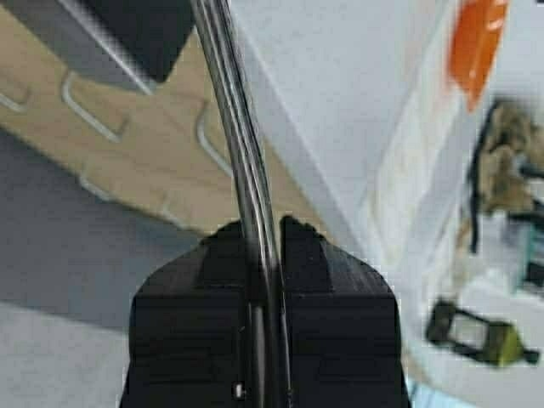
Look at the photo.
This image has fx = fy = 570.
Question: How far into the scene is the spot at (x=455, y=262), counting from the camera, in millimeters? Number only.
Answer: 1470

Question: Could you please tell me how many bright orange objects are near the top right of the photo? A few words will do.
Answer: One orange object

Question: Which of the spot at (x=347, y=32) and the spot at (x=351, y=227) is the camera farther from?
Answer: spot at (x=351, y=227)

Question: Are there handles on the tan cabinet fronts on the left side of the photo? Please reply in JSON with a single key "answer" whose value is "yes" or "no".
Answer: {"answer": "yes"}

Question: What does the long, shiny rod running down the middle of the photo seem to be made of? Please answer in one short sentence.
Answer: It seems to be made of polished metal.

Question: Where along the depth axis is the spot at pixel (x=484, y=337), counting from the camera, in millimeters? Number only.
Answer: 1414

